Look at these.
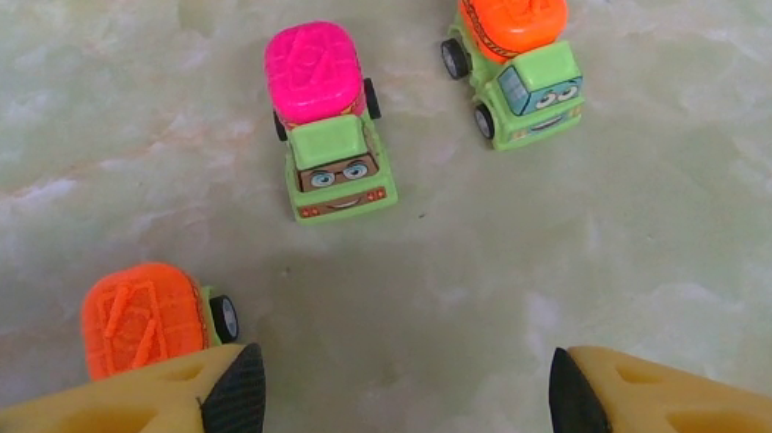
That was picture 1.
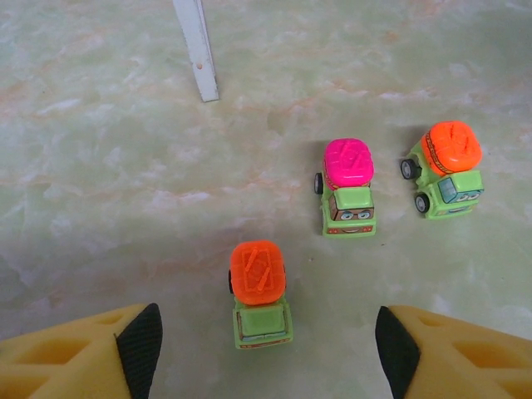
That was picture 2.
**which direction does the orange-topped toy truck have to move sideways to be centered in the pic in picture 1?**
Right.

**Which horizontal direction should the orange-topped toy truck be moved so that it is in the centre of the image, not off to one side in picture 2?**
Left.

